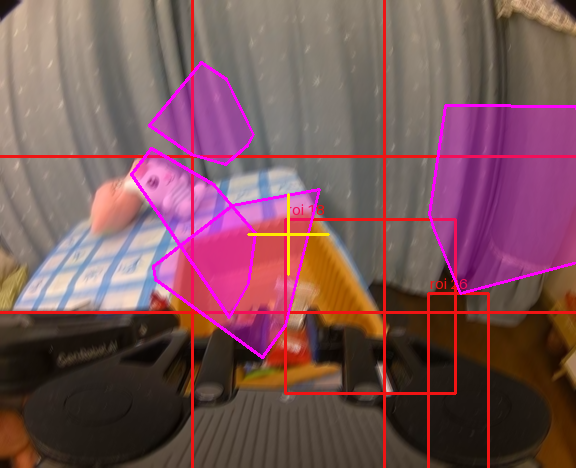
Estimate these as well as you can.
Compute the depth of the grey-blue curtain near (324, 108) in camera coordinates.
about 0.752m

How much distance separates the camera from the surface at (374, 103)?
about 0.808m

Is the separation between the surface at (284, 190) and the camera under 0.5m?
no

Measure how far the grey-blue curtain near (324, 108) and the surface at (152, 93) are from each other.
about 0.519m

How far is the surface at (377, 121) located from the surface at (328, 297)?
about 0.777m

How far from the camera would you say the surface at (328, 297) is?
about 0.338m

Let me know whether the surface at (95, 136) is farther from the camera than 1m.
no

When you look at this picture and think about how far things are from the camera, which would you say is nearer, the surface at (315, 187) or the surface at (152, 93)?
the surface at (152, 93)

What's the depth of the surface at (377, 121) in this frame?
about 0.850m

